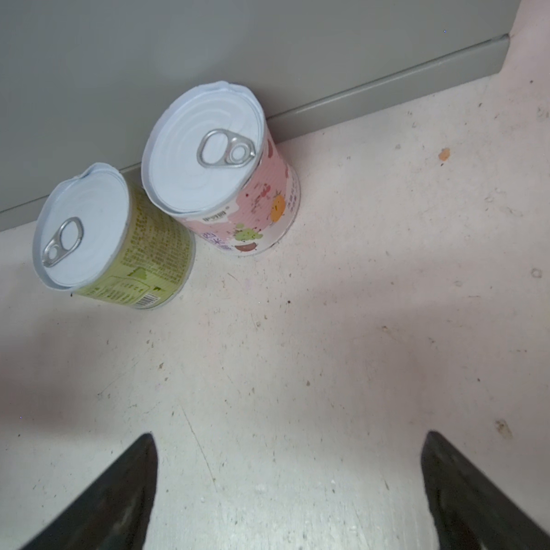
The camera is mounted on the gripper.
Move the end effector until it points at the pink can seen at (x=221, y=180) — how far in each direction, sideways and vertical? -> 30 mm left / 57 mm up
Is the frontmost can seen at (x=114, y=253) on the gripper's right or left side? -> left
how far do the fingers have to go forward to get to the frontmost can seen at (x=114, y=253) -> roughly 91 mm
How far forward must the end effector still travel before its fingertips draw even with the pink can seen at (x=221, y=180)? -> roughly 97 mm
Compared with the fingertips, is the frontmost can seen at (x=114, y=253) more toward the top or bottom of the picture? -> top
